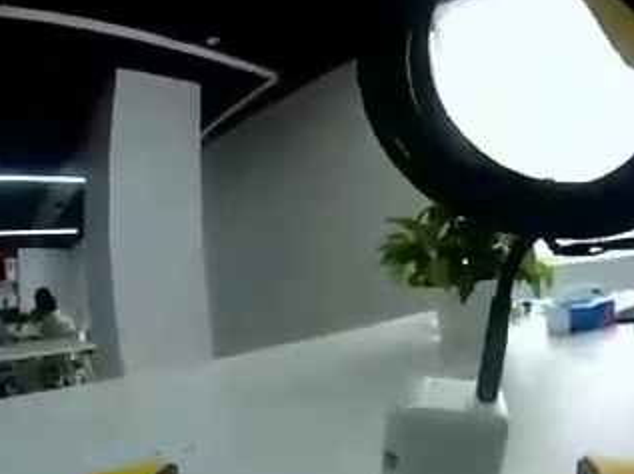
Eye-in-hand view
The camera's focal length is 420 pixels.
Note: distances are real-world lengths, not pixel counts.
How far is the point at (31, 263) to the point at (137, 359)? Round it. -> Just about 272 centimeters.
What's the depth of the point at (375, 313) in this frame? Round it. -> The point at (375, 313) sits about 252 centimeters away.
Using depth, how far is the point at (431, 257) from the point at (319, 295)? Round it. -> My estimate is 199 centimeters.
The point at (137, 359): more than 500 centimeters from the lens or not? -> no
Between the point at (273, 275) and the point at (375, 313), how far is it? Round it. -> Just about 88 centimeters.
